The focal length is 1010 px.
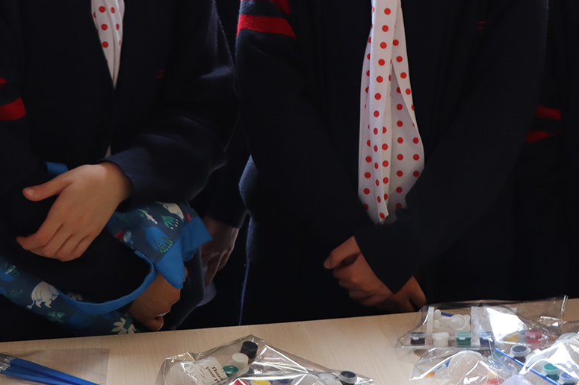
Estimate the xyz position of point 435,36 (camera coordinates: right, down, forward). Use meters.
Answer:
(0.23, -0.25, 1.58)

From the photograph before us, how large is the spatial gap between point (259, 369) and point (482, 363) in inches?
11.2

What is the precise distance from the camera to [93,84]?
1.50 meters

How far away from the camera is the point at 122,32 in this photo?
1.51m

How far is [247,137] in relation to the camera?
5.38 feet

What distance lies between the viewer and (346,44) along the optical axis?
62.9 inches

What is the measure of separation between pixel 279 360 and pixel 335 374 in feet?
0.27

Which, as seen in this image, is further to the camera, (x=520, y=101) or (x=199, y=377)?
(x=520, y=101)

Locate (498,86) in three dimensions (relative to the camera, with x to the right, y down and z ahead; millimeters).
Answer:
(330, -167, 1568)

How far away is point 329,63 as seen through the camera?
5.32 ft

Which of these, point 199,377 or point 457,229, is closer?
point 199,377

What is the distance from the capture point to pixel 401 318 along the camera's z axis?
146 cm

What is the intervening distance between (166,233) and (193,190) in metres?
0.09

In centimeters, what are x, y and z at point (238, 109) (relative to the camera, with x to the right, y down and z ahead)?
(-8, -14, 164)

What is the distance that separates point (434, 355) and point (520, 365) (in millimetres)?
114

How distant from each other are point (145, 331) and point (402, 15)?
0.63 meters

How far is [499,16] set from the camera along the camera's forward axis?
1584mm

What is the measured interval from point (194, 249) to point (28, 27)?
415 millimetres

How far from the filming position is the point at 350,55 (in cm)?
160

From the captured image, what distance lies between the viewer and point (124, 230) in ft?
4.76

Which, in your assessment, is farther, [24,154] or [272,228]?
[272,228]
